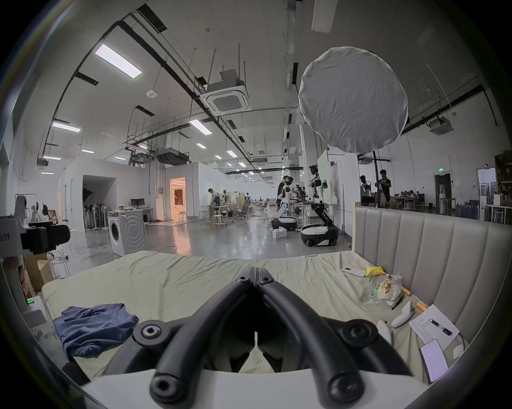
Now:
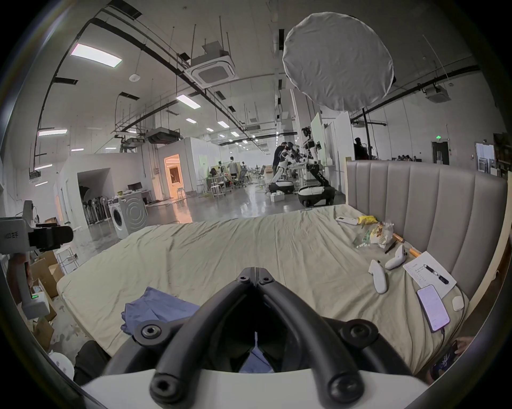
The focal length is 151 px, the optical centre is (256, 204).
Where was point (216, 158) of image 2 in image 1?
[222, 186]
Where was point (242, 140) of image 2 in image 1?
[248, 171]
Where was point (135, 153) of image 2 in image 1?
[142, 169]
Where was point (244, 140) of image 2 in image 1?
[250, 172]
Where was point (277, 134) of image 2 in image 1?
[283, 168]
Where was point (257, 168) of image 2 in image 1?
[260, 200]
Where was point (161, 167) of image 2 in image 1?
[166, 187]
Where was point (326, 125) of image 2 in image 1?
[332, 163]
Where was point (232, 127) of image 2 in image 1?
[240, 158]
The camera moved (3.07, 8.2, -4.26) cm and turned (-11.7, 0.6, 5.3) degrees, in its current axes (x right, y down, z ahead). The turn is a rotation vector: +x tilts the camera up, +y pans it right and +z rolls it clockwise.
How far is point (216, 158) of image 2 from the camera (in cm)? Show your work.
Same point in image 1: (222, 186)
Lens distortion: small
With the camera's turn undone = (222, 186) rotated by (11.7, -0.6, -5.3) degrees = (216, 157)
Disparity in y = 157 - 158 = -1 px, too small to triangulate
Depth by eye ≈ 766.4 cm
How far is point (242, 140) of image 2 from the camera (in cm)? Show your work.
Same point in image 1: (248, 171)
Lens distortion: small
With the camera's turn undone = (248, 171) rotated by (11.7, -0.6, -5.3) degrees = (241, 138)
Disparity in y = 138 - 140 = -2 px, too small to triangulate
Depth by eye ≈ 734.5 cm
